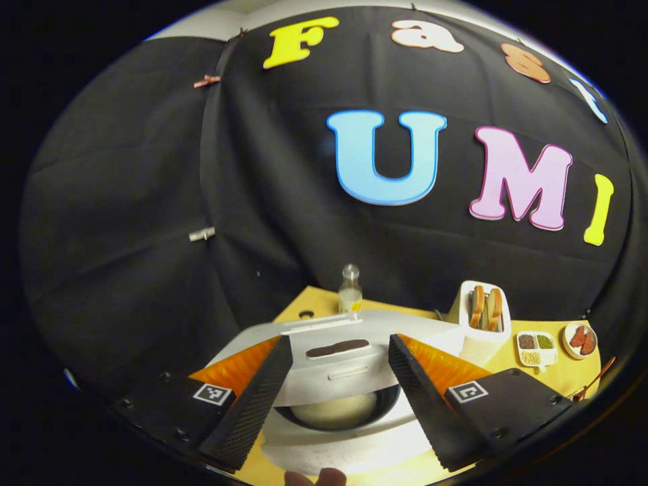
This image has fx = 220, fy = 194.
Checking the surface at (273, 98) against the surface at (516, 225), the one with less depth is the surface at (516, 225).
Depth comparison of the surface at (211, 217) and the surface at (171, 142): the farther is the surface at (211, 217).
The camera is separated from the surface at (239, 102) by 57.5 cm.
The camera sees the surface at (277, 291) at a depth of 81.2 cm.
The distance between the lens and the surface at (270, 271) is 78.6 cm.
Taking depth into account, the surface at (273, 98) and the surface at (211, 217) are 54.5 cm apart.
